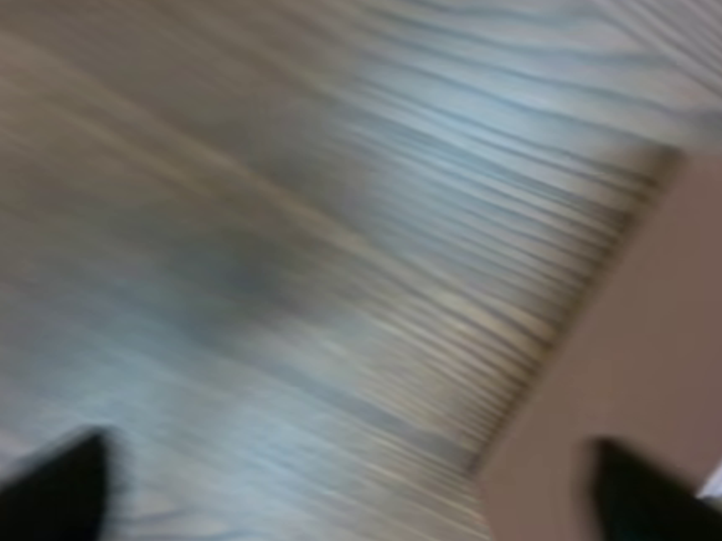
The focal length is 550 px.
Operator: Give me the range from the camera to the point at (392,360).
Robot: Somewhere near 9.9 in.
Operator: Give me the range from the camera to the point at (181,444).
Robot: Somewhere near 10.0 in.
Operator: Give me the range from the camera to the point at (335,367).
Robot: Somewhere near 9.8 in.
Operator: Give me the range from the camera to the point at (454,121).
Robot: Somewhere near 8.7 in.
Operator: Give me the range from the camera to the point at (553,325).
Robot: Somewhere near 9.9 in.
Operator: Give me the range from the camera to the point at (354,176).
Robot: Somewhere near 8.8 in.
